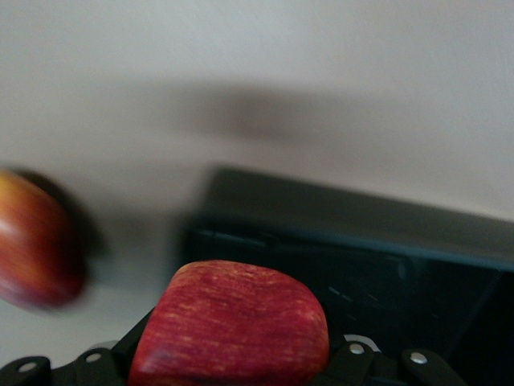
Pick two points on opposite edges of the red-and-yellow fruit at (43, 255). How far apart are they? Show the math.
True span ≈ 8.5 cm
Opposite edges: (43, 190), (43, 308)
Span in pixels = 308 − 190 = 118 px
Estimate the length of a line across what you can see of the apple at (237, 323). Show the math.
True span ≈ 6.5 cm
Opposite edges: (147, 323), (326, 323)
Span in pixels = 326 − 147 = 179 px
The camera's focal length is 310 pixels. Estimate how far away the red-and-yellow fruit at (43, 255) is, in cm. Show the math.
Depth = focal length × true span / span in pixels = 310 × 8.5 / 118 = 22.3 cm
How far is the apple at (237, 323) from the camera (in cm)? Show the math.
Depth = focal length × true span / span in pixels = 310 × 6.5 / 179 = 11.3 cm
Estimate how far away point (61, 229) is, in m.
0.23
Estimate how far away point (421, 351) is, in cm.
10.5
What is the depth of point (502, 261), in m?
0.22
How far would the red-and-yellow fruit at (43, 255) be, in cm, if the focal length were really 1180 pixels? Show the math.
Depth = focal length × true span / span in pixels = 1180 × 8.5 / 118 = 85.0 cm
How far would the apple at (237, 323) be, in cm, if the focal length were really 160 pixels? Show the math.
Depth = focal length × true span / span in pixels = 160 × 6.5 / 179 = 5.8 cm
